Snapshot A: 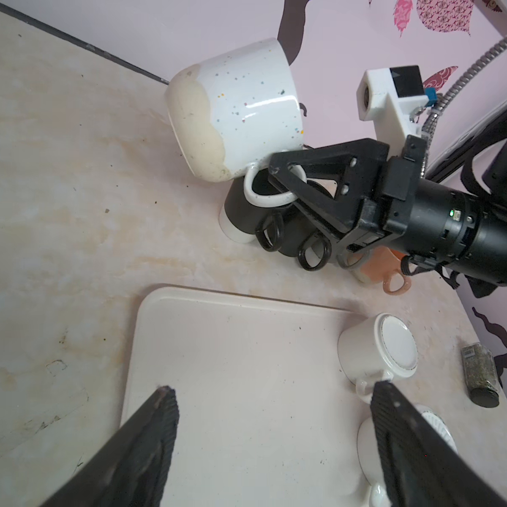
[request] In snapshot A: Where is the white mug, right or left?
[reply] right
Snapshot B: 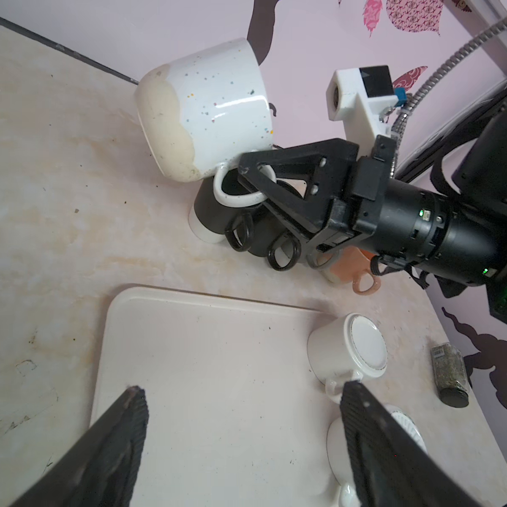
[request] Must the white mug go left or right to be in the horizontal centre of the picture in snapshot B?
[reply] left
